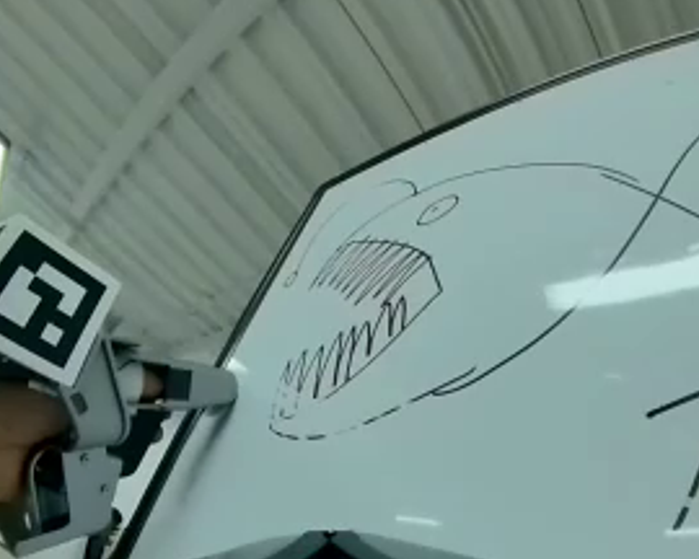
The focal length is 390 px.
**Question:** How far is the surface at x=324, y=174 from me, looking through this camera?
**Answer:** 1908 millimetres

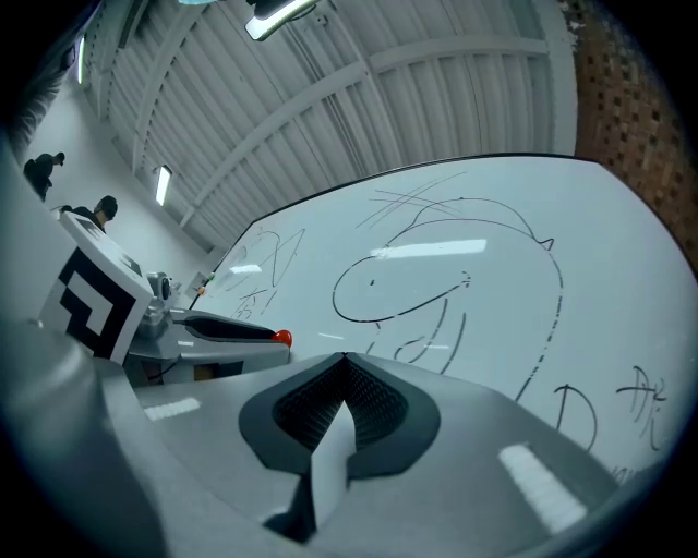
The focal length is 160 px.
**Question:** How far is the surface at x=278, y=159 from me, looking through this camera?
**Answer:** 1469 millimetres

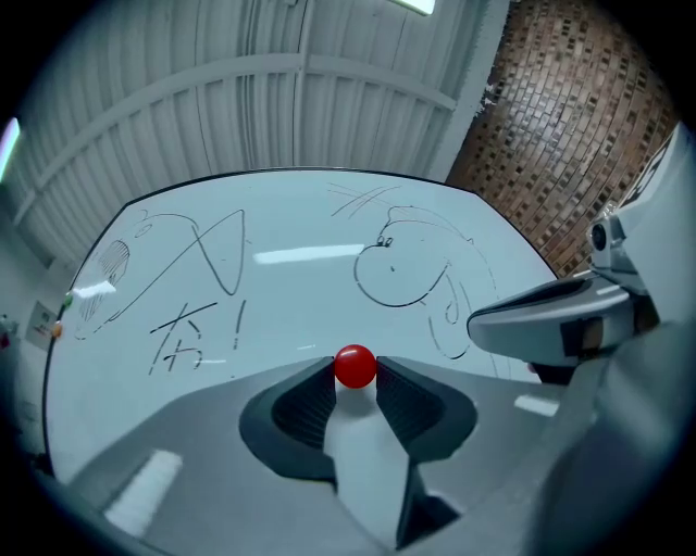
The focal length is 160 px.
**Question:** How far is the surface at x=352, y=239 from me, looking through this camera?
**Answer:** 211 millimetres

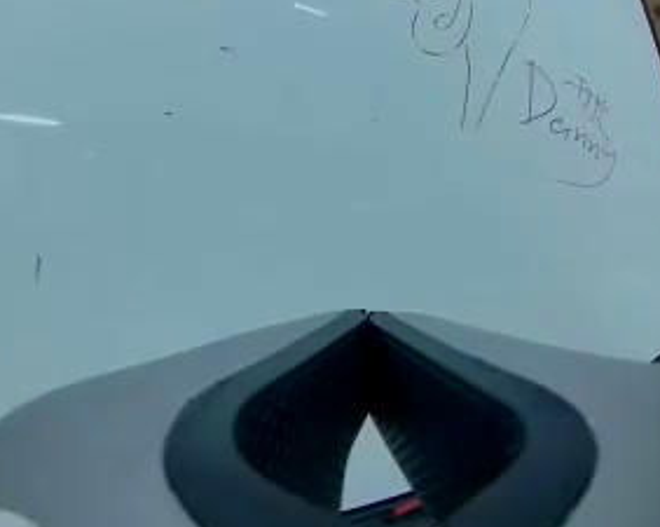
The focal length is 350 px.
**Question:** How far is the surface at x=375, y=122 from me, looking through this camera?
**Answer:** 291 millimetres

